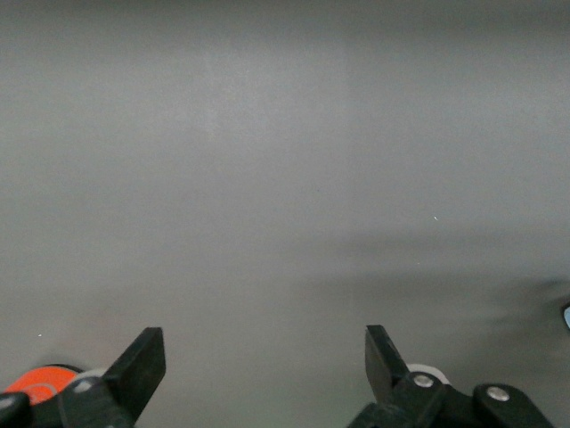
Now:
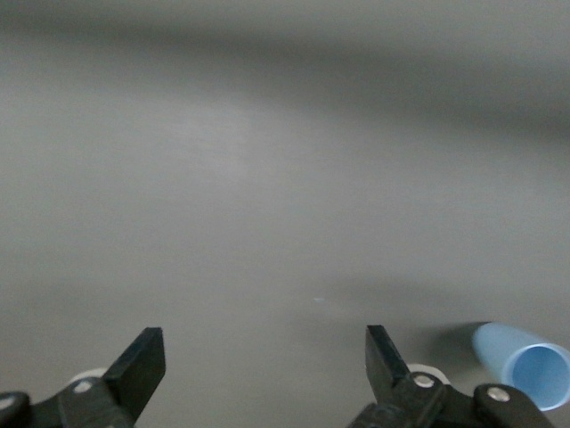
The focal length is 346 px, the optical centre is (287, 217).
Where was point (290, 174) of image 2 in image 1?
[402, 104]
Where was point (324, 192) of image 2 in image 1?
[436, 117]
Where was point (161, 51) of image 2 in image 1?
[258, 0]
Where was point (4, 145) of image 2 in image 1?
[119, 120]
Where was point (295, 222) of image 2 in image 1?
[411, 150]
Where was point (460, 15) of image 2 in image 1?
out of view
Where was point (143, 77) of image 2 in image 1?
[244, 30]
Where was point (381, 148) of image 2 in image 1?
[488, 65]
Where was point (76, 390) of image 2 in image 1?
on the gripper
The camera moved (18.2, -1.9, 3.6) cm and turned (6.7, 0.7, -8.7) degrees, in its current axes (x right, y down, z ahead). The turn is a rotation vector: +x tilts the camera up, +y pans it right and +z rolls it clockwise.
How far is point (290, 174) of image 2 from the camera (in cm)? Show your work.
In image 1: (402, 104)
Lens distortion: small
With the camera's turn undone = (402, 104) rotated by (-6.7, -0.7, 8.7) degrees = (406, 165)
Parallax in x = 406 − 290 = 116 px
Pixels from centre = 406 − 287 = 119 px
Depth = (focal length × move right − pixels from centre × move ahead) / parallax = (346 × 18.2 − 119 × 3.6) / 116 = (6297.2 − 428.4) / 116 = 5868.8 / 116 = 50.6 cm
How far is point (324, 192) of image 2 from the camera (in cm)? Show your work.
In image 1: (436, 117)
Lens distortion: small
With the camera's turn undone = (436, 117) rotated by (-6.7, -0.7, 8.7) degrees = (438, 182)
Parallax in x = 438 − 324 = 114 px
Pixels from centre = 438 − 287 = 151 px
Depth = (focal length × move right − pixels from centre × move ahead) / parallax = (346 × 18.2 − 151 × 3.6) / 114 = (6297.2 − 543.6) / 114 = 5753.6 / 114 = 50.5 cm
